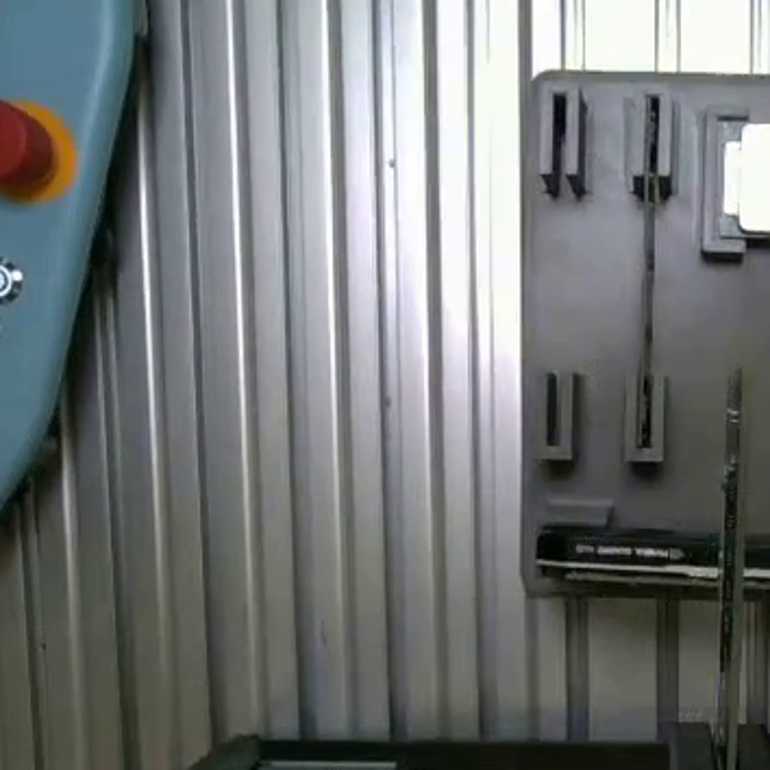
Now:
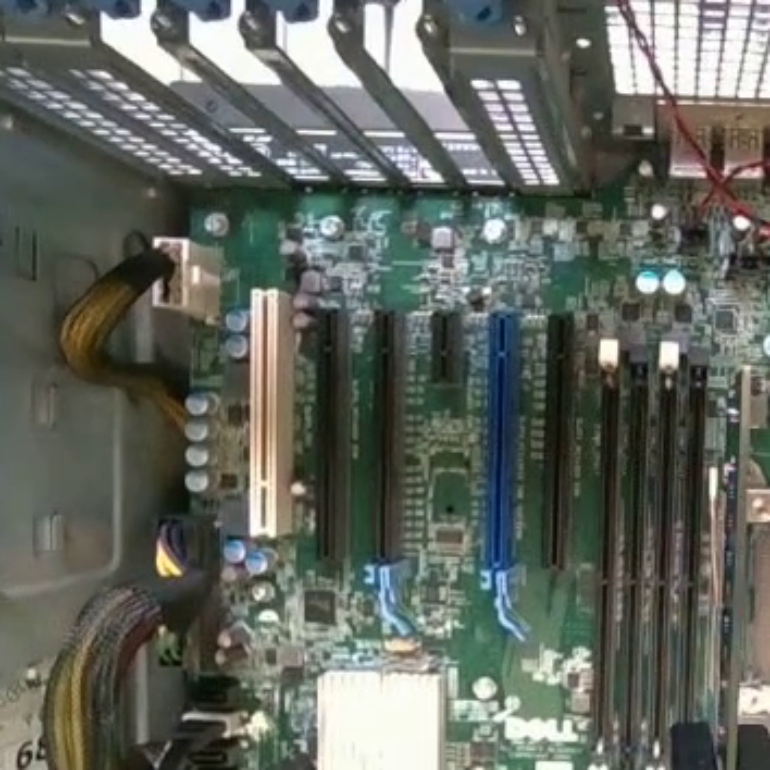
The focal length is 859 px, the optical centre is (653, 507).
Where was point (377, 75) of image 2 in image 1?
out of view
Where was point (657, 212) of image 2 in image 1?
out of view
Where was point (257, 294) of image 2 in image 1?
out of view
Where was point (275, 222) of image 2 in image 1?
out of view
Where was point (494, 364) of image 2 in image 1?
out of view
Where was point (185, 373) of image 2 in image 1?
out of view
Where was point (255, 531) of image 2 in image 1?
out of view
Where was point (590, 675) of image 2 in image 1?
out of view
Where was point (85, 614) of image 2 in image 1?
out of view
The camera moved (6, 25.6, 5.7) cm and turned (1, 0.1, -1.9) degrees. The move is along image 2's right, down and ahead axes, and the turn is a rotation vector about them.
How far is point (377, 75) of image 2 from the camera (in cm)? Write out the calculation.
In image 1: out of view, so can't triangulate
Depth by eye: about 21.3 cm
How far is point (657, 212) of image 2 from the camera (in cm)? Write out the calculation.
In image 1: out of view, so can't triangulate
Depth by eye: about 29.2 cm
